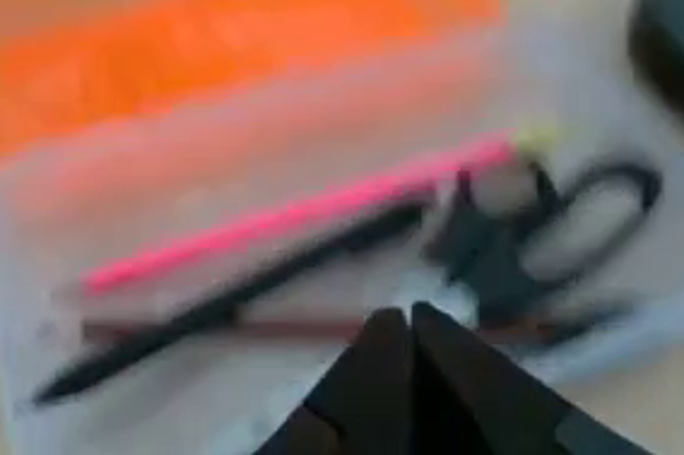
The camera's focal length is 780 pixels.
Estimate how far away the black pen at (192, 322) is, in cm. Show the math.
Actual span ~ 13.8 cm
Opposite edges: (36, 403), (430, 201)
Apparent span = sqrt((430 - 36)**2 + (403 - 201)**2) = 443 px
Distance = focal length * actual span / apparent span = 780 * 13.8 / 443 = 24.3 cm
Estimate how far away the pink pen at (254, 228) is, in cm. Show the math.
Actual span ~ 18.2 cm
Opposite edges: (82, 286), (551, 130)
Apparent span = sqrt((551 - 82)**2 + (286 - 130)**2) = 494 px
Distance = focal length * actual span / apparent span = 780 * 18.2 / 494 = 28.7 cm
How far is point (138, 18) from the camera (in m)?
0.351
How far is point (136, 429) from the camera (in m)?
0.218
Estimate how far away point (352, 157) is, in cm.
29.3
